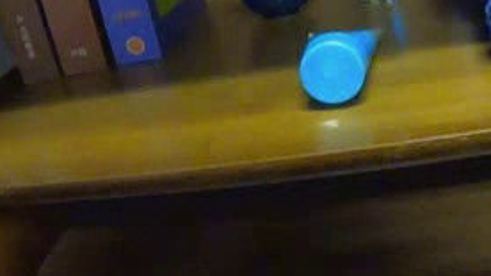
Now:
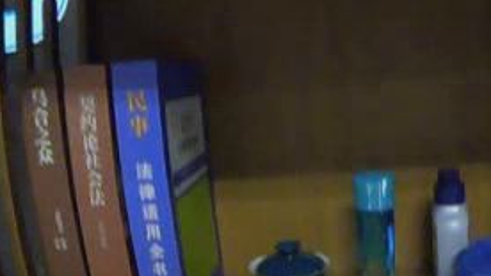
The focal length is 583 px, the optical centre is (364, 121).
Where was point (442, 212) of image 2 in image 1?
out of view
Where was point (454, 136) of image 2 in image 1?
out of view
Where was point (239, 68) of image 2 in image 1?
out of view
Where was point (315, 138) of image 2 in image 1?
out of view
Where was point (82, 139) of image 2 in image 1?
out of view
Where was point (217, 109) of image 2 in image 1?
out of view
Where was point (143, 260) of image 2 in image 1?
out of view
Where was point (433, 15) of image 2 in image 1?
out of view
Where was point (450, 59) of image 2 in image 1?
out of view
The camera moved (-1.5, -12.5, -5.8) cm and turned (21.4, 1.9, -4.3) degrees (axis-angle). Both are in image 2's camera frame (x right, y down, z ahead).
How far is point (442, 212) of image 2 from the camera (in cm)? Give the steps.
In image 1: out of view, so can't triangulate
Depth ≈ 53.3 cm
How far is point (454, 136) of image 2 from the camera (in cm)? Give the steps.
In image 1: out of view, so can't triangulate
Depth ≈ 62.6 cm
